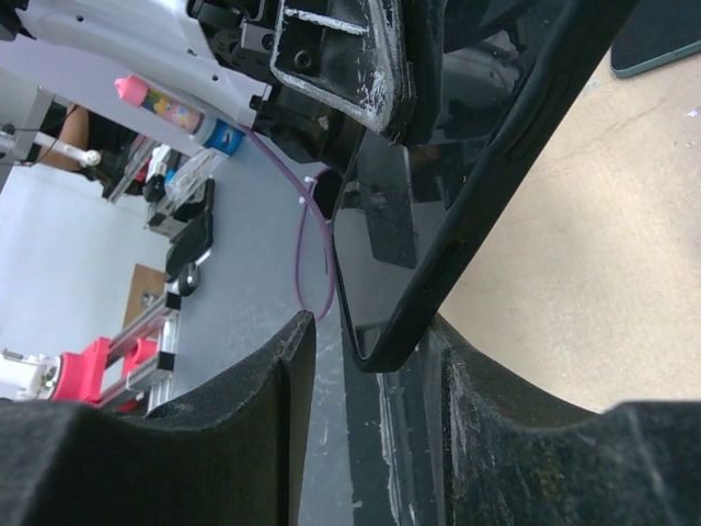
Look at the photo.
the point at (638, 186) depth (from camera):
307 mm
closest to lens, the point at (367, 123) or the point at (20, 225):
the point at (367, 123)
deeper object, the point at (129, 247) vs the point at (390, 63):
the point at (129, 247)
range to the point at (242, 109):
432 mm
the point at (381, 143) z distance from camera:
150 mm
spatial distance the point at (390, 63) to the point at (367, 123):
17 mm
